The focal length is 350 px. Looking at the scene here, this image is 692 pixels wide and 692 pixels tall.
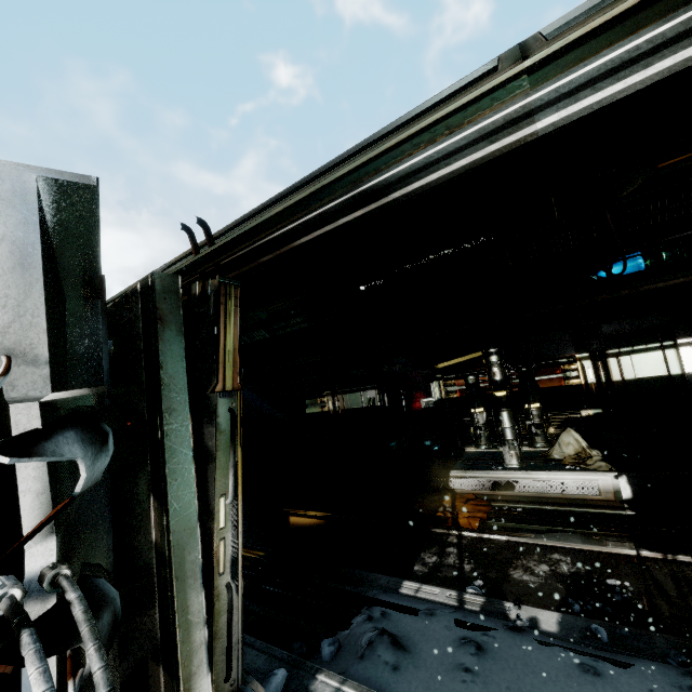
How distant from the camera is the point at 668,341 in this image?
6824 mm

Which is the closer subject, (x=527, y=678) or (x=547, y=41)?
(x=547, y=41)

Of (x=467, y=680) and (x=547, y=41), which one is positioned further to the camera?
(x=467, y=680)

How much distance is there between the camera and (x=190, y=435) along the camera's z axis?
1849 millimetres

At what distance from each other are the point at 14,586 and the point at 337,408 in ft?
33.6

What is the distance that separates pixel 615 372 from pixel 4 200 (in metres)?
9.22

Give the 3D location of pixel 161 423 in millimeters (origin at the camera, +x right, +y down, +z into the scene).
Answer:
(-935, 392, 1754)

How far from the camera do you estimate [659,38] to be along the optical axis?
1914mm

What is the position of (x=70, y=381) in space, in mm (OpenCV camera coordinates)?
(-1563, 200, 1965)

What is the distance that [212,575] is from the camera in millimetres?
1821

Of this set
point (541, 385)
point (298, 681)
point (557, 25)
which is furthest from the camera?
point (541, 385)

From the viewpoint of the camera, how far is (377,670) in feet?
9.22

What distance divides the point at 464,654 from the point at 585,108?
429cm

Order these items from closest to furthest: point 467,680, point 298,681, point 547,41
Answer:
point 547,41, point 298,681, point 467,680

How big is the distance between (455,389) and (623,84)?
7822mm

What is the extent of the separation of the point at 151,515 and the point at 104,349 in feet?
2.93

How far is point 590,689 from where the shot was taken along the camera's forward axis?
2.45 metres

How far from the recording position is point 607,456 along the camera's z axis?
21.0 ft

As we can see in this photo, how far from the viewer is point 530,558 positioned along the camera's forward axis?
436 centimetres

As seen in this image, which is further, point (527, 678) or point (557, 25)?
point (527, 678)

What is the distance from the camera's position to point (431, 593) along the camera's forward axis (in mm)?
3861

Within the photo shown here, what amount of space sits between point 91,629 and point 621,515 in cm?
660

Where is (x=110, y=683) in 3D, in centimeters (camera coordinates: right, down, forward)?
(-76, 109, 111)
